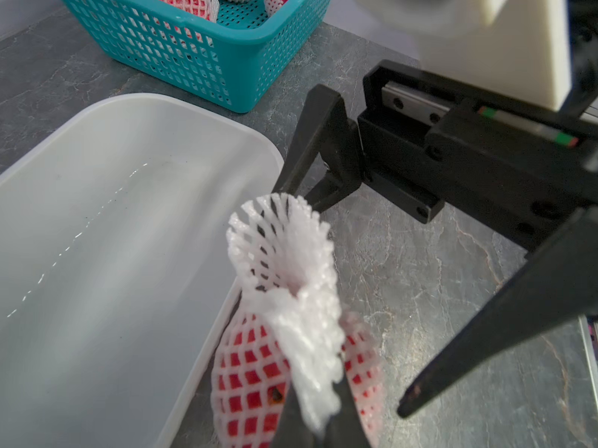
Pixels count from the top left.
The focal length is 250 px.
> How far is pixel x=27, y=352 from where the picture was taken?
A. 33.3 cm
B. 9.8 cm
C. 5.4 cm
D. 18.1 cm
D
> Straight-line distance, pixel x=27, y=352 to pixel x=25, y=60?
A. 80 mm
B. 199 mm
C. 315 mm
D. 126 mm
C
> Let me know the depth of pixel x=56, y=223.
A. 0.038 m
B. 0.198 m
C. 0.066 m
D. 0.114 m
B
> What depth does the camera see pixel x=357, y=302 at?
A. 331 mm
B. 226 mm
B
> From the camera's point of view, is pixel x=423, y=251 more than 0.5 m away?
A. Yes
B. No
B
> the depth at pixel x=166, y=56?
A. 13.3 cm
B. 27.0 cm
B
